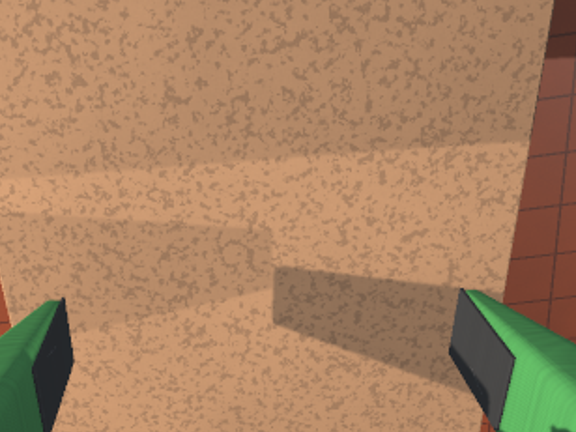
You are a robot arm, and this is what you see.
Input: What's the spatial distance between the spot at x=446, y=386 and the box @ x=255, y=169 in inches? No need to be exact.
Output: About 4 inches
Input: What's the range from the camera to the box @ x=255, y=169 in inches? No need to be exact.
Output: About 6 inches
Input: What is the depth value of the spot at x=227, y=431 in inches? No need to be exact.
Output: About 7 inches
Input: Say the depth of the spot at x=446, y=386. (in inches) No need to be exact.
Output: About 7 inches
